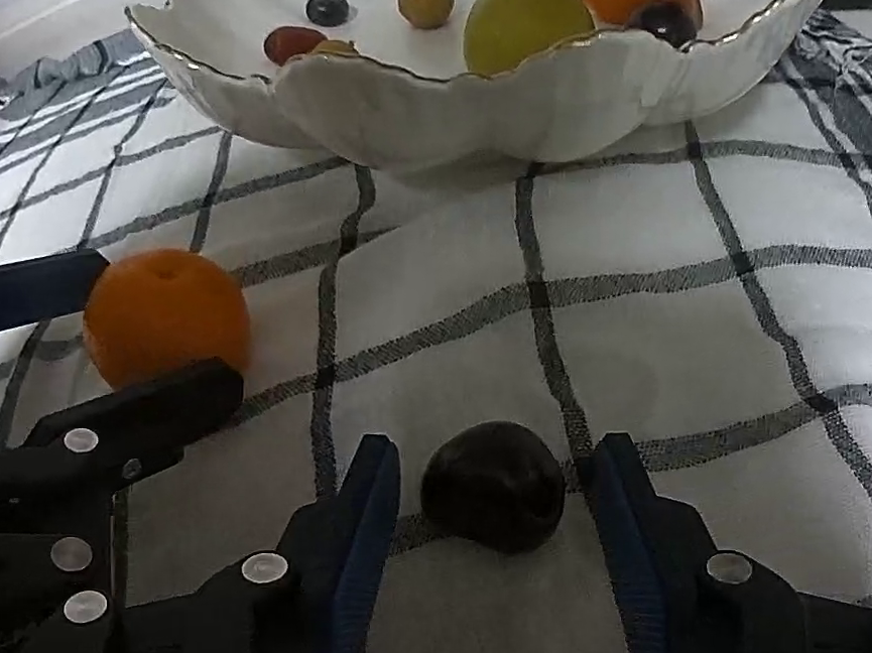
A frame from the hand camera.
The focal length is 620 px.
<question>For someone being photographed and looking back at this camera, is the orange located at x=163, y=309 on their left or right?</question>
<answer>Right</answer>
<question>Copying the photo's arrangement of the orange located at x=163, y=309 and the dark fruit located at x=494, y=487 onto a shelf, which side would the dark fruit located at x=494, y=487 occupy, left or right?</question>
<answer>Right</answer>
